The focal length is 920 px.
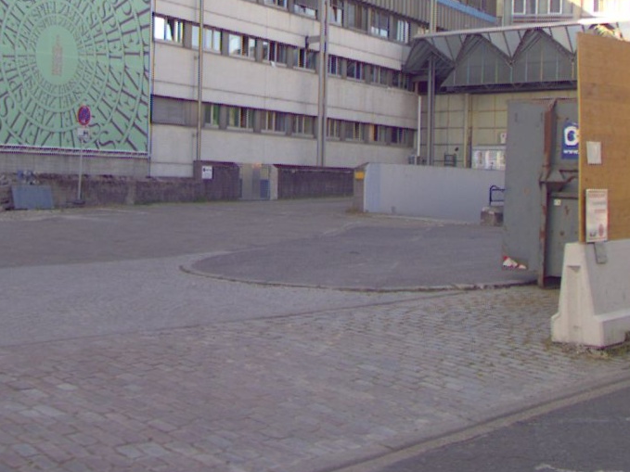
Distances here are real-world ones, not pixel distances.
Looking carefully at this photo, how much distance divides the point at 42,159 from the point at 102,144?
9.24 feet

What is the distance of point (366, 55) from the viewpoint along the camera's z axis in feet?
157

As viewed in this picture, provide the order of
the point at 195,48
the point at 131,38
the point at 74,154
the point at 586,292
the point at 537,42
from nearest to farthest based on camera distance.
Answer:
the point at 586,292 < the point at 74,154 < the point at 131,38 < the point at 195,48 < the point at 537,42

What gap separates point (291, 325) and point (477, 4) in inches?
2131

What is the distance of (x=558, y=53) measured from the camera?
47109mm

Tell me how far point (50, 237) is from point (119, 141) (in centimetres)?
1561

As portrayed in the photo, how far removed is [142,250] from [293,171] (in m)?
21.8

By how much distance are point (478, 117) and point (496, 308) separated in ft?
139

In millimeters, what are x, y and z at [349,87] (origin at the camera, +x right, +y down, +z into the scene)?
(1609, -7121, 46398)

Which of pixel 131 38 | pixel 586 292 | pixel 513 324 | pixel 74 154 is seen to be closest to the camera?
pixel 586 292

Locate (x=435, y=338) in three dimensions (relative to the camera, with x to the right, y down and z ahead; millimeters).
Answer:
(1133, 946, 9383)

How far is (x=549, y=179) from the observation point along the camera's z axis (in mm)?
13681

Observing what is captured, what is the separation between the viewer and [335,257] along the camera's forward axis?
16314 mm

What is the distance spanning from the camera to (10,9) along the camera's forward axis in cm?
2776

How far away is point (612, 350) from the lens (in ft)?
31.1

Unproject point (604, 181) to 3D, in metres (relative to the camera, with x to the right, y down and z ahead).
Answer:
(2.85, -0.55, 9.83)

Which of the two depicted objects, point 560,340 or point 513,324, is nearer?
point 560,340

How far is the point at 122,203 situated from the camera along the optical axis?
92.0 ft

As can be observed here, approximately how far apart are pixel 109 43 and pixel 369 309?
23419mm

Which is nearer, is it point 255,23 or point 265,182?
point 265,182

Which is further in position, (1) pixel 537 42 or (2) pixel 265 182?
(1) pixel 537 42

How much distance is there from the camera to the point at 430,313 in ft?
35.0

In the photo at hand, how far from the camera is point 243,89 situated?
38.9m
